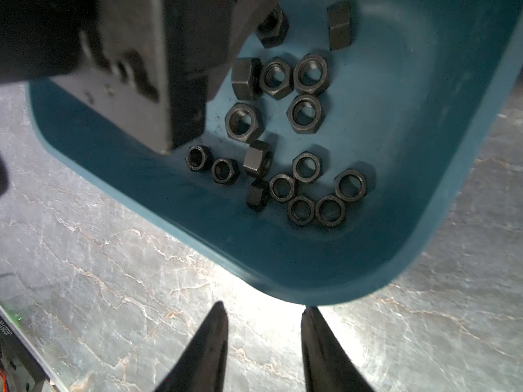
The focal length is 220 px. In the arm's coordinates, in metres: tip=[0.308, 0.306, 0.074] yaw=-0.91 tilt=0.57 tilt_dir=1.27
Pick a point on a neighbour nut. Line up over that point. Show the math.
Neighbour nut: pixel (257, 162)
Going straight down, the gripper lands at: (271, 302)
Gap right in the picture ≈ -0.018 m
Gap up in the picture ≈ 0.068 m
Picture right, in the arm's axes = (cos(yaw), sin(yaw)) = (cos(-0.91), sin(-0.91)) = (0.614, -0.790)
Picture up, in the arm's axes = (-sin(yaw), cos(yaw)) = (0.790, 0.614)
Move = gap right · picture right + gap up · picture up = -0.018 · (0.614, -0.790) + 0.068 · (0.790, 0.614) = (0.043, 0.056) m
New position = tip + move = (0.308, 0.306) + (0.043, 0.056) = (0.351, 0.362) m
Length of the move = √(0.043² + 0.056²) = 0.071 m
Lined up already (within 0.02 m)? 0.071 ≥ 0.02, so no
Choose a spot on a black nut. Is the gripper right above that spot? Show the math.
Black nut: pixel (248, 66)
Going straight down, the gripper lands at: (271, 302)
Gap right in the picture ≈ -0.024 m
Gap up in the picture ≈ 0.124 m
Picture right, in the arm's axes = (cos(yaw), sin(yaw)) = (cos(-0.91), sin(-0.91)) = (0.614, -0.790)
Picture up, in the arm's axes = (-sin(yaw), cos(yaw)) = (0.790, 0.614)
Move = gap right · picture right + gap up · picture up = -0.024 · (0.614, -0.790) + 0.124 · (0.790, 0.614) = (0.083, 0.095) m
New position = tip + move = (0.308, 0.306) + (0.083, 0.095) = (0.391, 0.401) m
Length of the move = √(0.083² + 0.095²) = 0.126 m
Lined up (within 0.02 m)? 0.126 ≥ 0.02, so no
